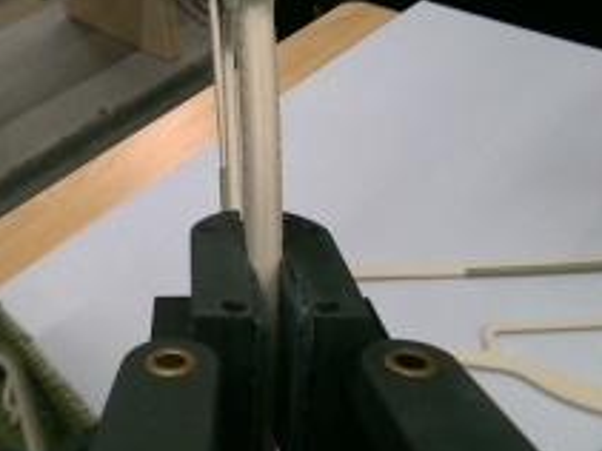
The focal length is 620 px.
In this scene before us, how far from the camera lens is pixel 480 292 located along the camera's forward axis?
1.507ft

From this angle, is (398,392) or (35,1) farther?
(35,1)

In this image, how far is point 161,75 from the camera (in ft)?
5.94

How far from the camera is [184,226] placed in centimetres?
50.4

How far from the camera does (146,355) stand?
0.07 meters

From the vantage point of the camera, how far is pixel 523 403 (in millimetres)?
398

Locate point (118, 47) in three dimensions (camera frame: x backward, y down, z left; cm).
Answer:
(-193.7, -57.9, 59.0)

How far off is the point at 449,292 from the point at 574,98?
0.28 metres

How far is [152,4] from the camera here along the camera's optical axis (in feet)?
5.84

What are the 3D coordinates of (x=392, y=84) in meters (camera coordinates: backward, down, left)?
(-0.649, -0.142, -0.088)

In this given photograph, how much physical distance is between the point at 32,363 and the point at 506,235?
358mm

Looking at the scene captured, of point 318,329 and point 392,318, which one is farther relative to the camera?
point 392,318

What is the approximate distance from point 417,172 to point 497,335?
0.553 ft

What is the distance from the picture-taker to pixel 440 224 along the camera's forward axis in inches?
20.02

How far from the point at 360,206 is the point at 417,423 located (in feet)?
1.51

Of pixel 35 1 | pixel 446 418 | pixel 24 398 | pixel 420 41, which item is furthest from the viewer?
pixel 35 1

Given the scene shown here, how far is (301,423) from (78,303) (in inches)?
15.80

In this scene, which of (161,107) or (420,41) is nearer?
(420,41)

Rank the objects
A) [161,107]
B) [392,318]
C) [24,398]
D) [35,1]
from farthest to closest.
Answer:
1. [161,107]
2. [35,1]
3. [392,318]
4. [24,398]

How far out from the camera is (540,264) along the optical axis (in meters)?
0.47

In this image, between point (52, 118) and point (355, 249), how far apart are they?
142.5 cm

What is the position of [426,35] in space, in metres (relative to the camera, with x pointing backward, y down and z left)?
(-0.717, -0.210, -0.134)

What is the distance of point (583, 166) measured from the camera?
0.56m
